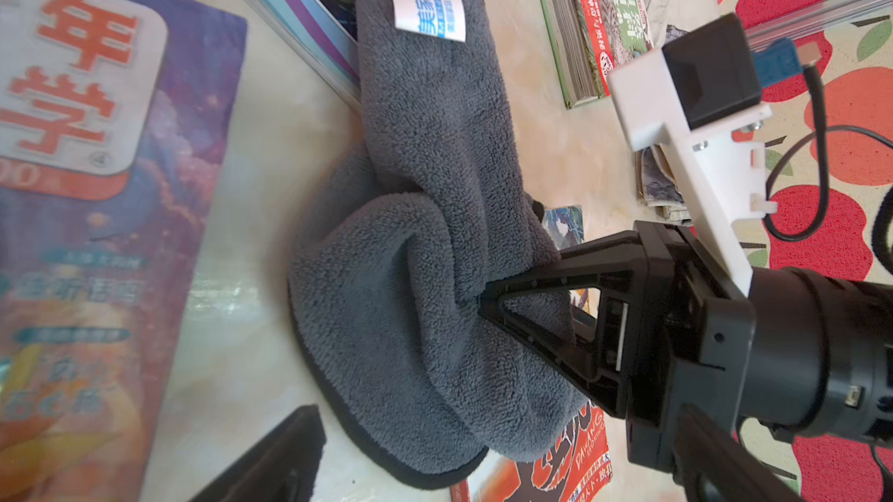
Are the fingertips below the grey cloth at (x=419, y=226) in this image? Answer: Yes.
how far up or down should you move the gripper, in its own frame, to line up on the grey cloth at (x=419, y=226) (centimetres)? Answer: The gripper's vertical error to the grey cloth at (x=419, y=226), expressed in its own frame, is 2.5 centimetres up.
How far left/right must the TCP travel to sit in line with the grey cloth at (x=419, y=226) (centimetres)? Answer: Roughly 2.8 centimetres left for the grey cloth at (x=419, y=226).
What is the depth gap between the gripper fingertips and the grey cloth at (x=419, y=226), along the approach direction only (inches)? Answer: About 2.1 inches, forward only.
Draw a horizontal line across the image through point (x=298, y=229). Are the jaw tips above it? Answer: No.
